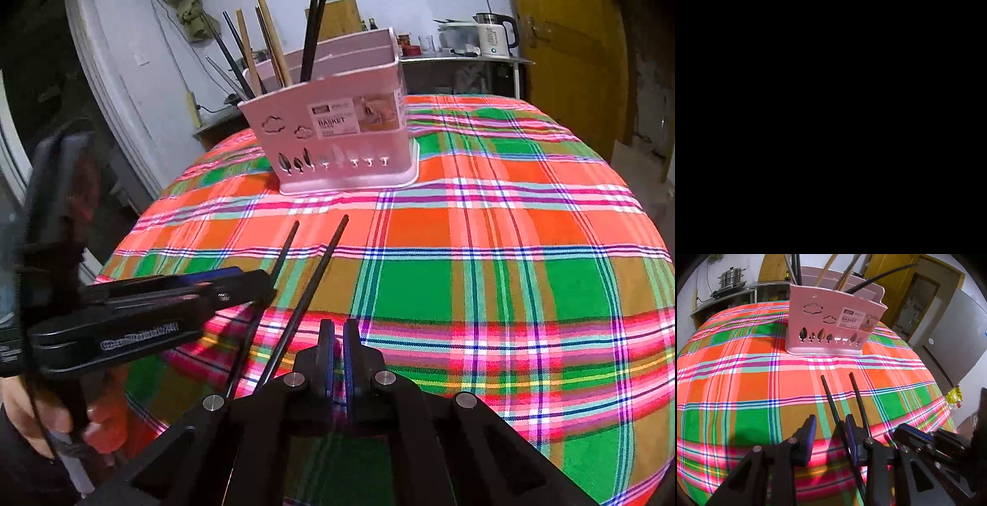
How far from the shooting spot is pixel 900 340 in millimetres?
336

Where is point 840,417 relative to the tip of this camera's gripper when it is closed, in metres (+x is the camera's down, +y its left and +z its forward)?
(0.000, -0.012, 0.006)

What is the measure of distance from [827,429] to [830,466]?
41 mm

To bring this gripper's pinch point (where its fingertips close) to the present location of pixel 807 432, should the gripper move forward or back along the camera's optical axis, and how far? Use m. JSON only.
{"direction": "back", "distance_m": 0.040}

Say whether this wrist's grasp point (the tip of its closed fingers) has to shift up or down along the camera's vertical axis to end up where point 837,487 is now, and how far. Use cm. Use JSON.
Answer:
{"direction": "down", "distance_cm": 6.7}

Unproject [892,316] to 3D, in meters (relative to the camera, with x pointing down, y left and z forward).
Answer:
(-1.179, -1.033, 1.521)

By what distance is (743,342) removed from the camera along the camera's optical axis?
161mm

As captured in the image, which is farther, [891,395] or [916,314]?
[916,314]

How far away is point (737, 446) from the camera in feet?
0.280

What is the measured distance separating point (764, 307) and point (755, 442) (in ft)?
1.393

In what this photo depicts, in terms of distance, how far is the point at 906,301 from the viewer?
2.154 meters

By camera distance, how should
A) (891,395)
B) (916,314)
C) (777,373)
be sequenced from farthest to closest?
(916,314)
(891,395)
(777,373)

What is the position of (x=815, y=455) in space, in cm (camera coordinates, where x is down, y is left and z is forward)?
(6.9, 1.5, 10.5)

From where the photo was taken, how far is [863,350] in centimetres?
23.1

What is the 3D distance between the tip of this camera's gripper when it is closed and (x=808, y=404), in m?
0.030

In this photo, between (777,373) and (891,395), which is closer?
(777,373)

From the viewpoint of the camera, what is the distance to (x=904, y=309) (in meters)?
2.360

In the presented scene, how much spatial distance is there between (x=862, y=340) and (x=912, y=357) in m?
0.214

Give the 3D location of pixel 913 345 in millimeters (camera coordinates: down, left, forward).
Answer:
(-1015, -2038, 2271)

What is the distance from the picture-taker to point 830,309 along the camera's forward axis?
0.133 meters

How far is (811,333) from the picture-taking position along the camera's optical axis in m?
0.163

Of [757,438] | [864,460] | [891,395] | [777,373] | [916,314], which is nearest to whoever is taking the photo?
[864,460]

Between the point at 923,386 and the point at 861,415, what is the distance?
0.664 feet

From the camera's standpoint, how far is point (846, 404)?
0.488 feet

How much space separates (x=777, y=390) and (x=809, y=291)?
125 mm

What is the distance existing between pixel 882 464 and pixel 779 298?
5.126ft

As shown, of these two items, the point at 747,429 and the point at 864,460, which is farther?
the point at 747,429
